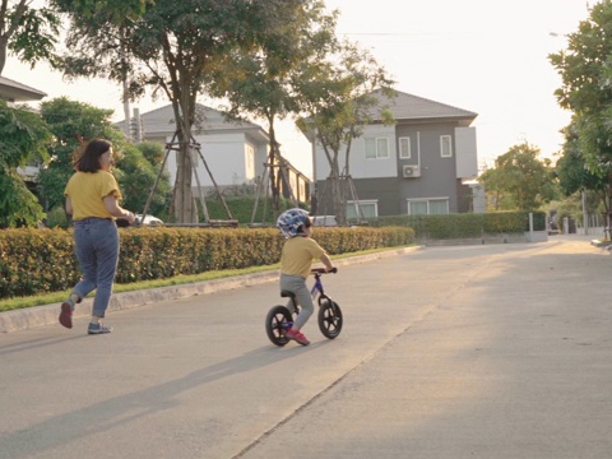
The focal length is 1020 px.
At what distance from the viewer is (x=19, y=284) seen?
510 inches

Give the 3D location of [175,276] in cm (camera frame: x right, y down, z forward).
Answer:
(-230, 82, 1812)

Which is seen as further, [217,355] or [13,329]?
[13,329]

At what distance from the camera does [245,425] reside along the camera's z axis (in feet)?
18.5

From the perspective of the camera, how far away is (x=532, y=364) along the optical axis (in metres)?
7.79

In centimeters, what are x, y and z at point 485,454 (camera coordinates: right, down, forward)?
(86, 108, 488)

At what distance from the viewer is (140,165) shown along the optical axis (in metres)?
50.0

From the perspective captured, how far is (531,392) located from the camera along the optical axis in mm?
6553

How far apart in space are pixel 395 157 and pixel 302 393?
6123 cm

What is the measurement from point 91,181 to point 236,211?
4620cm

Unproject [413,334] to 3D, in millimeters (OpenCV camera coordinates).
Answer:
(1060, 1035, 10040)

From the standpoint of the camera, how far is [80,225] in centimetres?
1011

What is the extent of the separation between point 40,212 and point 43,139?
142cm

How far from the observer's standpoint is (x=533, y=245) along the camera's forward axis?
49.0 meters

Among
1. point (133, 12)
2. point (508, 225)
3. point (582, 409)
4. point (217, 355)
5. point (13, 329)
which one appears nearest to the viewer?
point (582, 409)

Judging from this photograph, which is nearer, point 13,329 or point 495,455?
point 495,455

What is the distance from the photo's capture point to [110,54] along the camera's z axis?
26229mm

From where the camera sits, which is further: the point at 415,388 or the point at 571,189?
the point at 571,189

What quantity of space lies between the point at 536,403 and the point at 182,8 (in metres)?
18.8

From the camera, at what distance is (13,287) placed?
12825 millimetres

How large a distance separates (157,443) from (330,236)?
2726 cm

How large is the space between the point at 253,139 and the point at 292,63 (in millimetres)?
41927

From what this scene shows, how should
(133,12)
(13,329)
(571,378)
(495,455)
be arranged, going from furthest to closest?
(133,12) → (13,329) → (571,378) → (495,455)
